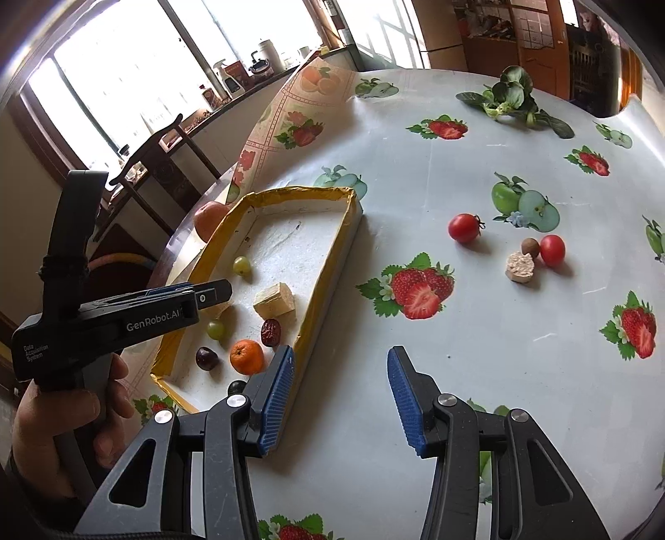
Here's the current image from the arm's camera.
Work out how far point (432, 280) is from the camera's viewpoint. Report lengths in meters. 0.238 m.
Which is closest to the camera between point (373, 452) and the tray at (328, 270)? Point (373, 452).
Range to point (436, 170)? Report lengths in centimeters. 29.3 cm.
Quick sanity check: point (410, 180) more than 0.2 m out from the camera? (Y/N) Y.
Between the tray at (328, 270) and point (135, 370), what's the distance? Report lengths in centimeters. 32.9 cm.
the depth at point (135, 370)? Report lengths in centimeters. 27.9 cm.
